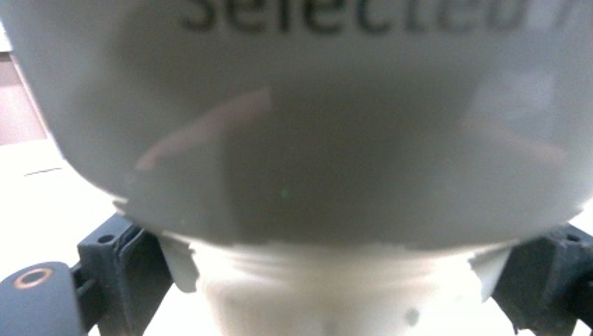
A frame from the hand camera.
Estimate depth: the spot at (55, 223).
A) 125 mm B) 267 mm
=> B
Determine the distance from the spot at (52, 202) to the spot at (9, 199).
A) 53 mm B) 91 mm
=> A
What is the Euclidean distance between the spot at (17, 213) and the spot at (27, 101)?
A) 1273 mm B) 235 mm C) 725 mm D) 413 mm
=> A
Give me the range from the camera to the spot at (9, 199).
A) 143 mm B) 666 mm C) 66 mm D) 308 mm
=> D
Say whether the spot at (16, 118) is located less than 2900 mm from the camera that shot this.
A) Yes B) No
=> A
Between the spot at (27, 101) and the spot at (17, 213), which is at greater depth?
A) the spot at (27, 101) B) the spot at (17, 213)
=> A
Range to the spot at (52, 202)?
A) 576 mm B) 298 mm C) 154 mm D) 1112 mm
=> B
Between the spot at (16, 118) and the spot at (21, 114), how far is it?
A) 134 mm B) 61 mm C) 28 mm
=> C
